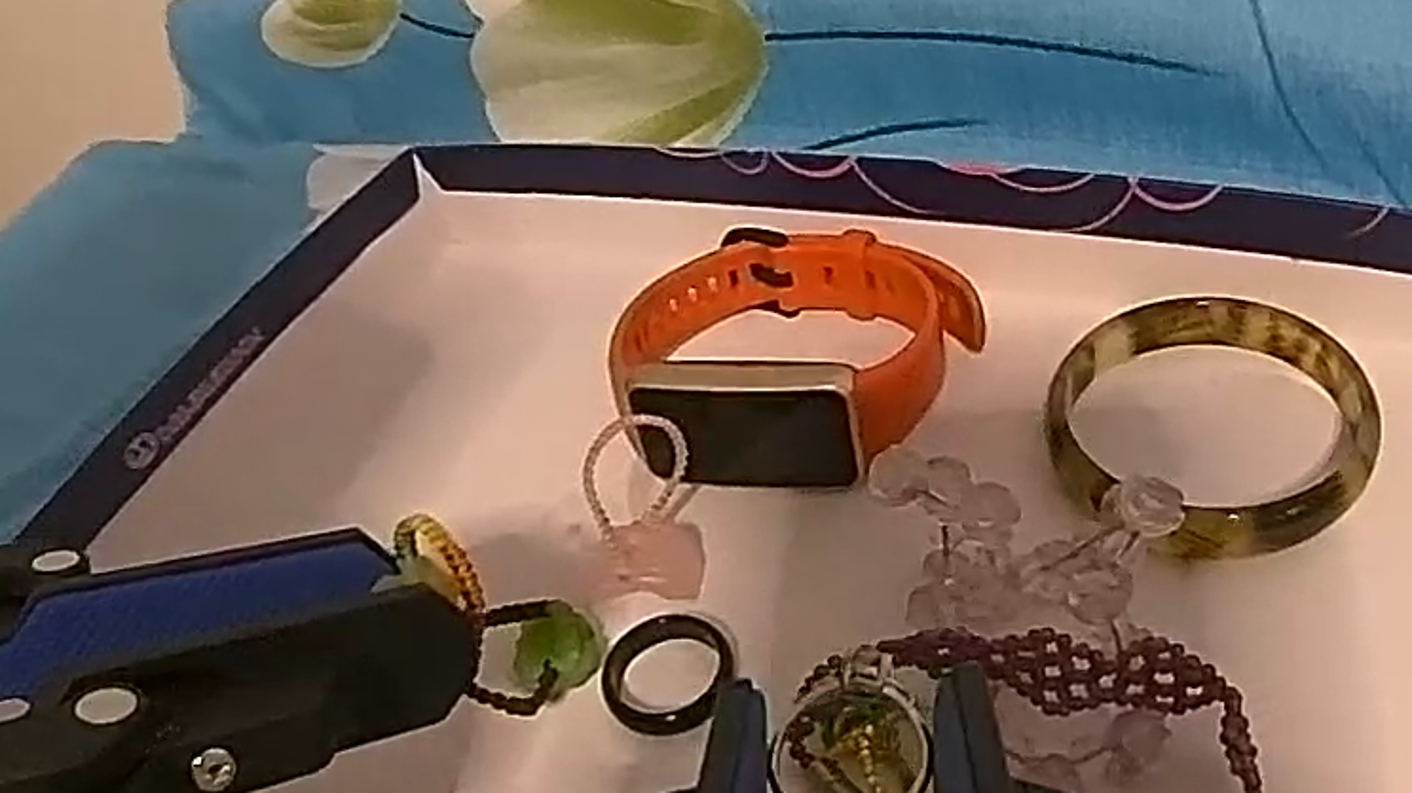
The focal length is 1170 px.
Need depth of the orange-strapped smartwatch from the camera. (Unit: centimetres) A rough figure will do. 21 cm
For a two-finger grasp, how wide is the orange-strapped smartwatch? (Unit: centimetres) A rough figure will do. 7 cm
